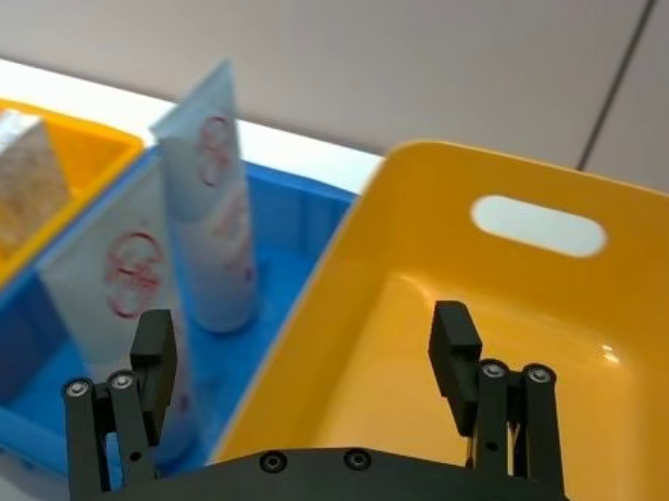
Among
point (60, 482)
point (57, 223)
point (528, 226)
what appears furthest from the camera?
point (528, 226)

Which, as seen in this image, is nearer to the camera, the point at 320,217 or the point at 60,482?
the point at 60,482

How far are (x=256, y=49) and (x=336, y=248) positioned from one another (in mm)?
288

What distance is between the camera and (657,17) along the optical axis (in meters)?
0.39

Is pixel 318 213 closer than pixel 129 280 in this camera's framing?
No

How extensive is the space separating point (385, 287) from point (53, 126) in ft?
0.94

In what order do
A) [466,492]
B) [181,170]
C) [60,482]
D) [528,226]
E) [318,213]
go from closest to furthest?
1. [466,492]
2. [181,170]
3. [60,482]
4. [318,213]
5. [528,226]

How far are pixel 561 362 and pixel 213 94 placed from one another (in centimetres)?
27.0

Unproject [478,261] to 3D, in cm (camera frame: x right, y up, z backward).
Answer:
(9.4, -0.8, -40.7)

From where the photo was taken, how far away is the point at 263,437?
10.16 inches

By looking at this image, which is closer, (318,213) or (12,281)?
(12,281)

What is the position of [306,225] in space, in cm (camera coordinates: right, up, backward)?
(-2.1, 1.8, -42.8)

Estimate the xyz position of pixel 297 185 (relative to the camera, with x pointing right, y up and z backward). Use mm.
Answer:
(-26, 44, -411)

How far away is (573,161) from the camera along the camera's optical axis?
483 mm

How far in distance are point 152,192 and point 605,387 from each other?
0.971 ft

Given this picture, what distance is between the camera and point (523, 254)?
389 millimetres

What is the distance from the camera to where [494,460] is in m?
0.14

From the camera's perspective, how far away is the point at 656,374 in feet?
1.17

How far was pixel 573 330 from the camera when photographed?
40.2 centimetres

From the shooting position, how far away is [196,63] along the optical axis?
1.825 ft

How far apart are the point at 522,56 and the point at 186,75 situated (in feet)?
1.01

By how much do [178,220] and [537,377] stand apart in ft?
0.69

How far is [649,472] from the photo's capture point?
32.4 cm
